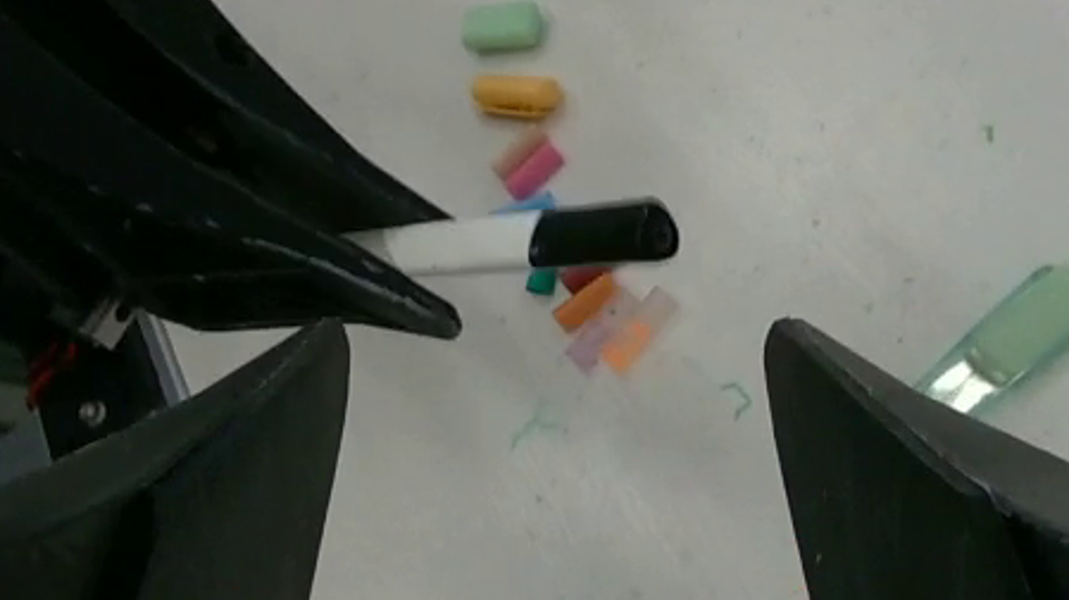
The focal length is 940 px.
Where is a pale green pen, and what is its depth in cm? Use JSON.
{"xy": [1051, 313], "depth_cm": 33.2}
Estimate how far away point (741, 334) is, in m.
0.385
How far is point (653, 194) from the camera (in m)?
0.425
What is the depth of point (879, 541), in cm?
9.5
